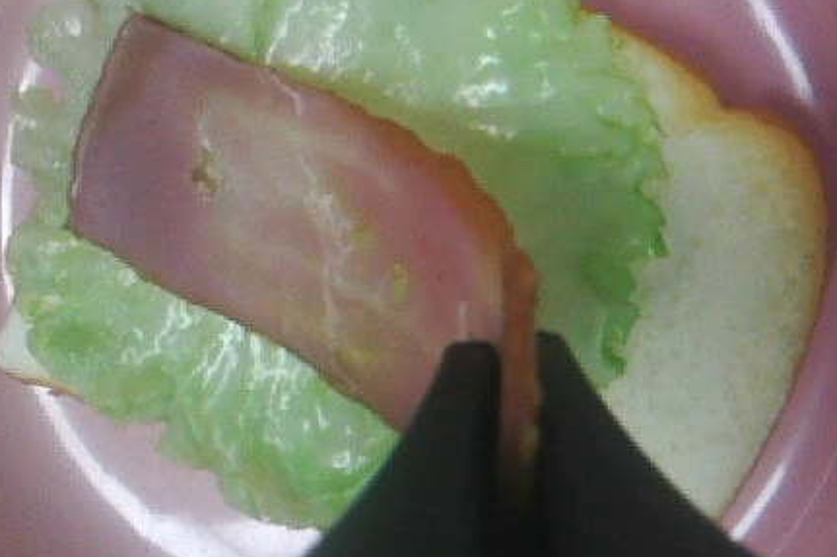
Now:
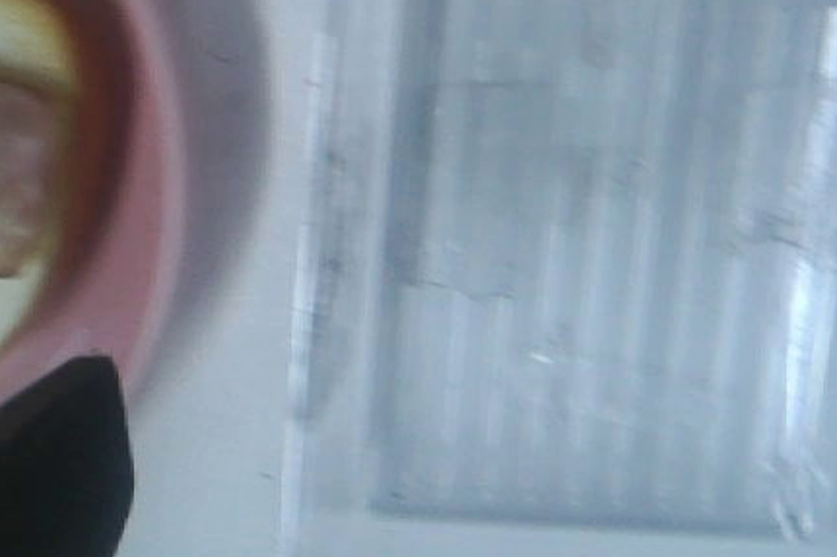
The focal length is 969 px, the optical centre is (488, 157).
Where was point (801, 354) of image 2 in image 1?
out of view
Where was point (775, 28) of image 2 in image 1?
out of view
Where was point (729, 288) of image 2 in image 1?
out of view
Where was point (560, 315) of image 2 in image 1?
out of view
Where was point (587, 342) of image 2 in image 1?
out of view
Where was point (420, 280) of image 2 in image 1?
out of view
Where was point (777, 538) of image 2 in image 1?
out of view
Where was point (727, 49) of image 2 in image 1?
out of view
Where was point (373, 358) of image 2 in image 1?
out of view
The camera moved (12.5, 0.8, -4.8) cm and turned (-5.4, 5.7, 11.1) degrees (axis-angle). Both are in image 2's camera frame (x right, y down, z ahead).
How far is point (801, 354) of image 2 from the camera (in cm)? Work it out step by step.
Same point in image 1: out of view, so can't triangulate
Estimated depth ≈ 23.9 cm
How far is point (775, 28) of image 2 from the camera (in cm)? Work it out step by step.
Same point in image 1: out of view, so can't triangulate
Estimated depth ≈ 22.6 cm
